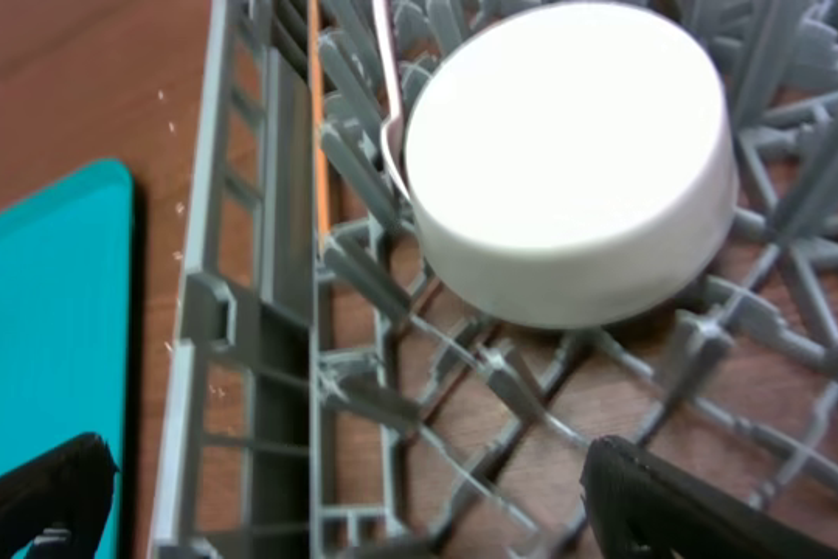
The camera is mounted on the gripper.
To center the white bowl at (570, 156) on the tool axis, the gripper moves 67 mm right and 41 mm up.
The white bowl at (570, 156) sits 115 mm from the gripper's fingertips.
